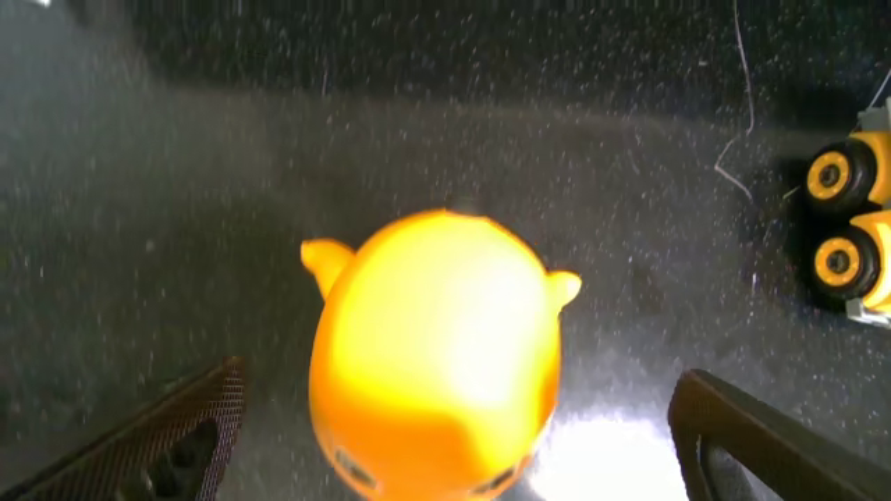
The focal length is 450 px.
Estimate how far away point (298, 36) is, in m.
0.242
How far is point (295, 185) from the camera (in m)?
0.228
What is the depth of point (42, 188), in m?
0.228
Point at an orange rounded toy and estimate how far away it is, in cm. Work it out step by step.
Pixel: (435, 354)
Edge pixels: (312, 354), (560, 354)
Size in pixels = 560 − 312 = 248 px
Physical size ≈ 5.2 cm
Distance = focal length × physical size / size in pixels = 450 × 5.2 / 248 = 9.4 cm
